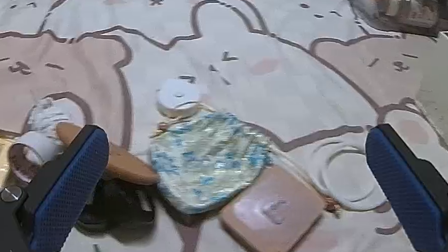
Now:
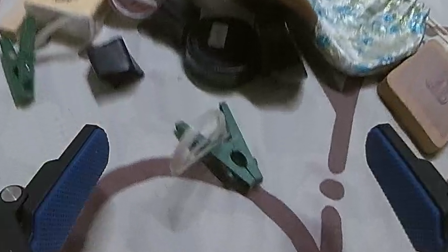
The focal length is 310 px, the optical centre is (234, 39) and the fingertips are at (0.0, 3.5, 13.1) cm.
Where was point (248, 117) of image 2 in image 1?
out of view
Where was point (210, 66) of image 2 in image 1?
[82, 220]
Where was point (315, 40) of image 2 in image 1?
[160, 191]
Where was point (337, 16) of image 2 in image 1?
[182, 162]
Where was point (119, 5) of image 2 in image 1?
[20, 174]
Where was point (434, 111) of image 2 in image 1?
[269, 232]
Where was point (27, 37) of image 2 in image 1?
out of view
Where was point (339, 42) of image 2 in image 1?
[178, 189]
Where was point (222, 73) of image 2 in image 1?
[94, 223]
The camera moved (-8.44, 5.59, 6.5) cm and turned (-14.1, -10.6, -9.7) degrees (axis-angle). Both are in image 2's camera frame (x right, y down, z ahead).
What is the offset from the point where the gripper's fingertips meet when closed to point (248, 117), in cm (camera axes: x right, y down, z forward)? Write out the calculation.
In image 1: out of view, so can't triangulate
Depth ≈ 17.4 cm
Right of the camera = (x - centre x) * depth / focal length = (248 - 234) * 17.4 / 310 = 0.8 cm
Down from the camera = (y - centre y) * depth / focal length = (117 - 39) * 17.4 / 310 = 4.4 cm
Offset = (right, down, depth) - fingertips = (0.8, 4.4, 17.4) - (0.0, 3.5, 13.1) = (0.8, 0.9, 4.3) cm
Between the fingers? no
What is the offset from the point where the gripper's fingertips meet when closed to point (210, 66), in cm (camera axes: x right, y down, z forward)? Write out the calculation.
In image 1: (82, 220)
Lens distortion: too large to triangulate
Depth ≈ 17.7 cm
Right of the camera = (x - centre x) * depth / focal length = (210 - 234) * 17.7 / 310 = -1.4 cm
Down from the camera = (y - centre y) * depth / focal length = (66 - 39) * 17.7 / 310 = 1.5 cm
Offset = (right, down, depth) - fingertips = (-1.4, 1.5, 17.7) - (0.0, 3.5, 13.1) = (-1.4, -2.0, 4.6) cm
Between the fingers? no
